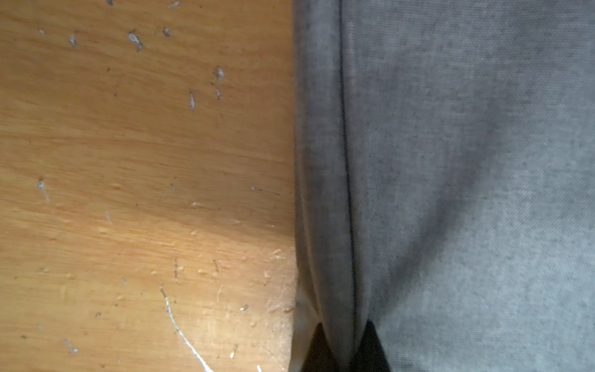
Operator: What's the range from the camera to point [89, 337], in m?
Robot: 0.150 metres
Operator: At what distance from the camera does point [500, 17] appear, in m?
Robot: 0.078 metres
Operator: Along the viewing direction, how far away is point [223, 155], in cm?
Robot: 13.6 centimetres
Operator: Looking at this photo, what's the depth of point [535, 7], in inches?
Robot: 3.0 inches
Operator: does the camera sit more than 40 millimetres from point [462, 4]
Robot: Yes
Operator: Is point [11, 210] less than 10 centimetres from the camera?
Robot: No
